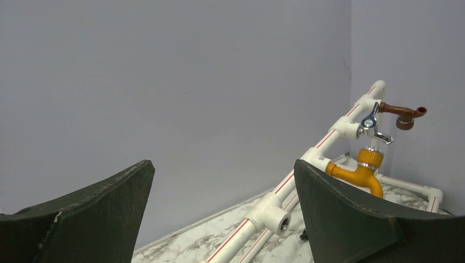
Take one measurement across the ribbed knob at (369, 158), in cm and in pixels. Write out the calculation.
Real size ≈ 3.0 cm
Edge pixels: (368, 165), (373, 148)
Size in pixels = √((373 − 368)² + (165 − 148)²) = 18 px
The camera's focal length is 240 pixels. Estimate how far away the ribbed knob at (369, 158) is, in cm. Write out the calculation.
Distance = focal length × real size / size in pixels = 240 × 3.0 / 18 = 40.0 cm
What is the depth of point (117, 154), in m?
0.684
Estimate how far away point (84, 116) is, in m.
0.612
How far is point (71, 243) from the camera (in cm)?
7.2
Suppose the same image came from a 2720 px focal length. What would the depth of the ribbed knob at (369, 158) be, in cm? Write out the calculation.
Distance = focal length × real size / size in pixels = 2720 × 3.0 / 18 = 453.3 cm
